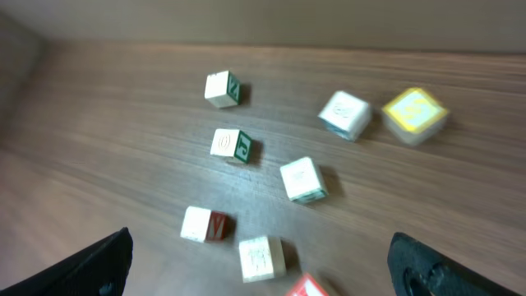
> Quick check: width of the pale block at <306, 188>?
Roughly 3.2 centimeters.
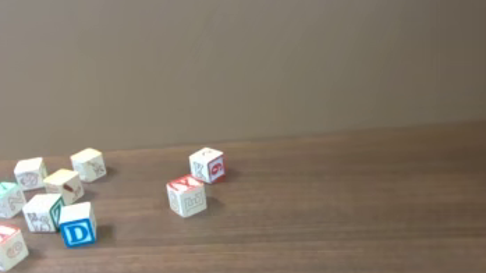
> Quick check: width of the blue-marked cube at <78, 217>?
Roughly 3.4 centimeters.
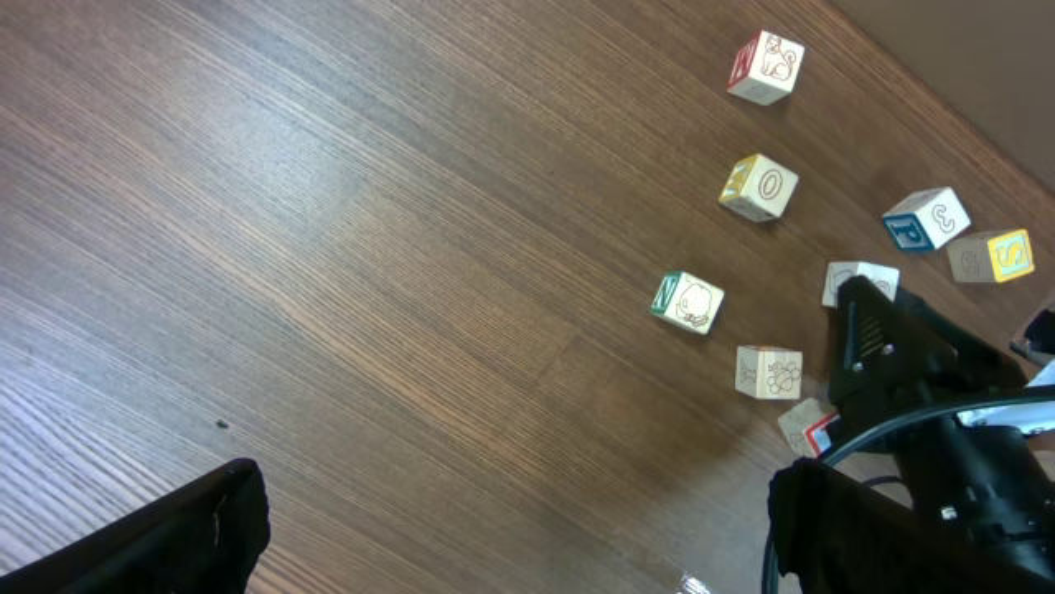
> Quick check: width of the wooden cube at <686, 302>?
Roughly 3.6 centimeters.
